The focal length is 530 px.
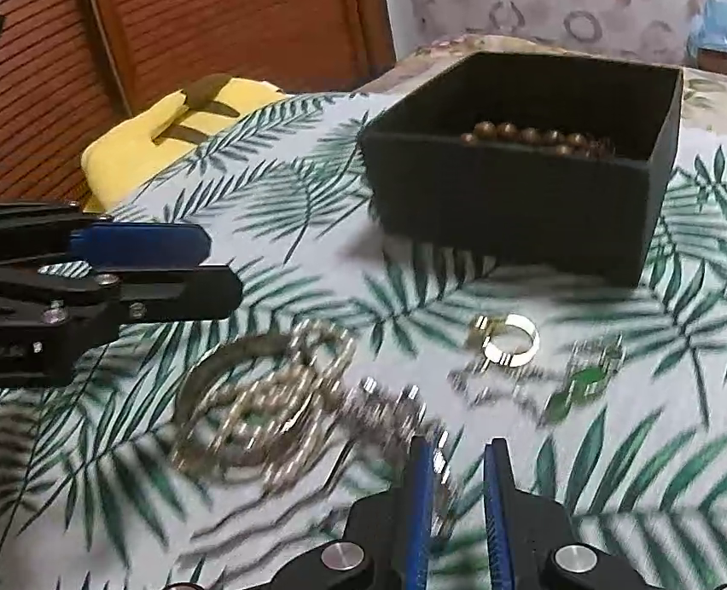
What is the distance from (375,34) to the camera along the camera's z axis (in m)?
1.49

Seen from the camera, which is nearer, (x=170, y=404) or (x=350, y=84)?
(x=170, y=404)

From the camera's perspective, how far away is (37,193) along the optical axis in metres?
0.80

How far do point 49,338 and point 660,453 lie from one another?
0.579 ft

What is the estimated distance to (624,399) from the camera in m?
0.16

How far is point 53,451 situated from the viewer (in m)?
0.21

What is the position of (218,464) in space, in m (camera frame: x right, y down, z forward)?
(-0.055, 0.061, 0.183)

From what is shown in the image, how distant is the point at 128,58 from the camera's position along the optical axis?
83.5cm

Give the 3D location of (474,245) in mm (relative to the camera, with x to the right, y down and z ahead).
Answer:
(49, -23, 233)

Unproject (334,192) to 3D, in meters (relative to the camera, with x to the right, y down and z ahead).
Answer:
(-0.019, -0.062, 0.315)

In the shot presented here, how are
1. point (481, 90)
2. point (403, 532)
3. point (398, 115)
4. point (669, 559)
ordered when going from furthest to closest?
point (481, 90), point (398, 115), point (669, 559), point (403, 532)

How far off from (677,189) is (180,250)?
0.25m

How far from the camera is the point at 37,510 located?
0.19 meters

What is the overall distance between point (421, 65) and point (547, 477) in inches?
51.86

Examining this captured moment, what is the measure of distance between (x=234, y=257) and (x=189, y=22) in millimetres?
869

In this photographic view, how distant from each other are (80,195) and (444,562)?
96.3cm

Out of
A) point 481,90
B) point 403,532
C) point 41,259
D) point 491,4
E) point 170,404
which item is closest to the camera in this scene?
point 403,532

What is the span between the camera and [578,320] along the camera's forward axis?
190 millimetres

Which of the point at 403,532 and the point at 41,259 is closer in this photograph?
the point at 403,532

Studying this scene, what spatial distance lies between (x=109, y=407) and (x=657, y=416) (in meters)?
0.23

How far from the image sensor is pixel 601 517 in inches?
5.14

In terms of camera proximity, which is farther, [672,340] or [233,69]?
[233,69]

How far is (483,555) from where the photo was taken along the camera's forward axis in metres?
0.13
